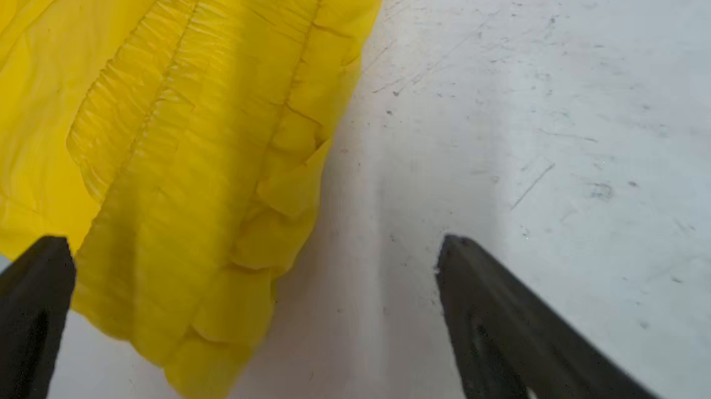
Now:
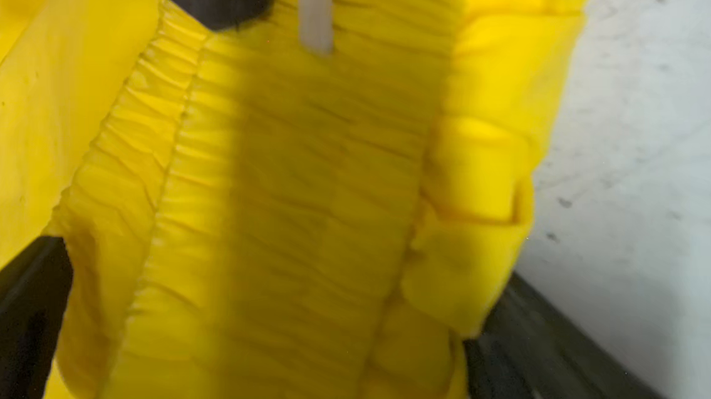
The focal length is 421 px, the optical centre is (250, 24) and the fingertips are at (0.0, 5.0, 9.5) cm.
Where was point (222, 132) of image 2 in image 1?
[213, 21]
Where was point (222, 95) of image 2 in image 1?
[213, 5]
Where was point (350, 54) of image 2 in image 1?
out of view
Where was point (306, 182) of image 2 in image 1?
[250, 48]
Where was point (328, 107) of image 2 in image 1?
[264, 16]
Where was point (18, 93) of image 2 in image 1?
[62, 22]
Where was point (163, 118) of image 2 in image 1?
[174, 20]
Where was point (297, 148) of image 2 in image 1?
[247, 32]
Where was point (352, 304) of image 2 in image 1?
[266, 107]
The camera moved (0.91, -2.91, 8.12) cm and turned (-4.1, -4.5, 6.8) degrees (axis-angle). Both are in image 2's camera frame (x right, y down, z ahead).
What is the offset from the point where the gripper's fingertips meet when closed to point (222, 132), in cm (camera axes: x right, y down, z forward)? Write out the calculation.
Same point in image 1: (213, 21)
Lens distortion: small
Corrected for the turn = (213, 21) rotated by (4.1, 4.5, -6.8) degrees = (244, -7)
Parallax in y = -7 - 132 = -139 px
Pixels from centre = -7 - 24 = -31 px
Depth = (focal length × move down - pixels from centre × move ahead) / parallax = (421 × (-2.91) - (-31) × 8.12) / (-139) = (-1225.11 - (-251.72)) / (-139) = -973.39 / (-139) = 7.0 cm
Right of the camera = (x - centre x) × depth / focal length = (222 - 250) × 7.0 / 421 = -0.5 cm
Down from the camera = (y - centre y) × depth / focal length = (132 - 24) × 7.0 / 421 = 1.8 cm
Offset = (right, down, depth) - fingertips = (-0.5, 1.8, 7.0) - (0.0, 5.0, 9.5) = (-0.5, -3.2, -2.5) cm
Between the fingers? no
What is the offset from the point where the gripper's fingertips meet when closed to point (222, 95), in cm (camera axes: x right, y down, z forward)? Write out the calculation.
Same point in image 1: (213, 5)
Lens distortion: small
Corrected for the turn = (213, 5) rotated by (4.1, 4.5, -6.8) degrees = (242, -23)
Parallax in y = -23 - 95 = -118 px
Pixels from centre = -23 - 24 = -47 px
Depth = (focal length × move down - pixels from centre × move ahead) / parallax = (421 × (-2.91) - (-47) × 8.12) / (-118) = (-1225.11 - (-381.64)) / (-118) = -843.47 / (-118) = 7.1 cm
Right of the camera = (x - centre x) × depth / focal length = (222 - 250) × 7.1 / 421 = -0.5 cm
Down from the camera = (y - centre y) × depth / focal length = (95 - 24) × 7.1 / 421 = 1.2 cm
Offset = (right, down, depth) - fingertips = (-0.5, 1.2, 7.1) - (0.0, 5.0, 9.5) = (-0.5, -3.8, -2.4) cm
Between the fingers? no
